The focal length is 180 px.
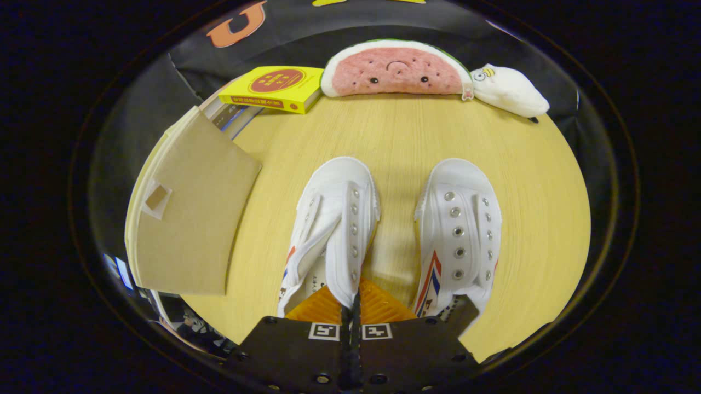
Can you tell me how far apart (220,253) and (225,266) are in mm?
29

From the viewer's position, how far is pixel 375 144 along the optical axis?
237mm

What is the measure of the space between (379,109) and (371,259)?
0.926 feet

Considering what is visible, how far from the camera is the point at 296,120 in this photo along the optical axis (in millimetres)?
299

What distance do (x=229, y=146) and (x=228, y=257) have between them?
184 millimetres

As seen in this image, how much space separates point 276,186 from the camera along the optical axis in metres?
0.227

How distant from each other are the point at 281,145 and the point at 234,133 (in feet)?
0.632

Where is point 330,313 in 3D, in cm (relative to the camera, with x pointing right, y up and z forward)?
(-1.5, -7.8, 8.4)

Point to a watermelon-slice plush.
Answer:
(395, 69)

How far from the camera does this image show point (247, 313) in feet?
0.494

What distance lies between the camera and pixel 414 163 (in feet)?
0.701

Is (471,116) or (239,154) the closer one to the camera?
(239,154)

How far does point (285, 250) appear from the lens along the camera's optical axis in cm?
18.2

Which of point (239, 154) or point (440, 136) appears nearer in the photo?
point (239, 154)

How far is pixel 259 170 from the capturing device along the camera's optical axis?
0.248 m

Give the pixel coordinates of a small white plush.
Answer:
(510, 90)

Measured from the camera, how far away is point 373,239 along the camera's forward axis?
0.174 metres

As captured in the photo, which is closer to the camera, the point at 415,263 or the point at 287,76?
the point at 415,263

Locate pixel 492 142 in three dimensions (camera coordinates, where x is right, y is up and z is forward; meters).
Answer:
(0.230, 0.113, 0.214)

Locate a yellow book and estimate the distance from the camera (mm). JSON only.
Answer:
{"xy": [277, 87], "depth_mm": 278}

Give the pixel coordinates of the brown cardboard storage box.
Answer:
(192,219)
